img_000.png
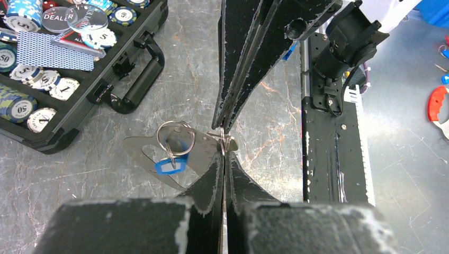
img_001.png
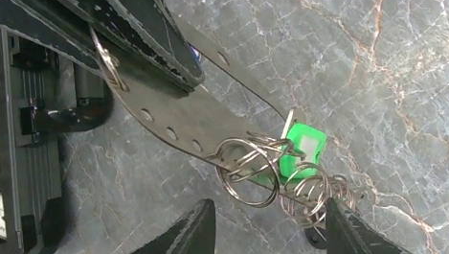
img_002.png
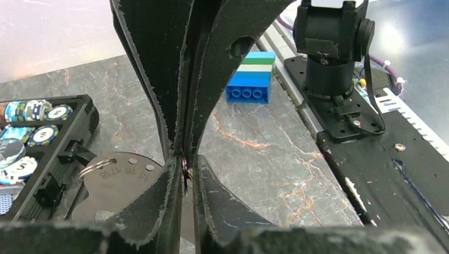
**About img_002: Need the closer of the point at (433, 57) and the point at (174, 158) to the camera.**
The nearer one is the point at (174, 158).

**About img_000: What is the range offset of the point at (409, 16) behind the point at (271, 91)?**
0.179 m.

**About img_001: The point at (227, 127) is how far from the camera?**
0.150 m or so.

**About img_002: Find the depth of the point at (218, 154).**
It's about 0.436 m away.

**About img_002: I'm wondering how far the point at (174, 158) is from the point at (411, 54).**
It comes to 0.536 m.

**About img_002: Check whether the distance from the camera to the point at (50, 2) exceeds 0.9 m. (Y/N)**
N.

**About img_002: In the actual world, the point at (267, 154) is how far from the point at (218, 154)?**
Roughly 0.063 m.

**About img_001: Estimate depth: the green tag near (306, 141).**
I'd estimate 0.155 m.

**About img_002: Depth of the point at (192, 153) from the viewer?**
Close to 0.143 m.

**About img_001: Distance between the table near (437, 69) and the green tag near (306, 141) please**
My estimate is 0.161 m.

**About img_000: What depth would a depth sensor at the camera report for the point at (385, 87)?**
It's 0.512 m away.

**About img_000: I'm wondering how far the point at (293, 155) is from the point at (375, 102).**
That's roughly 0.240 m.

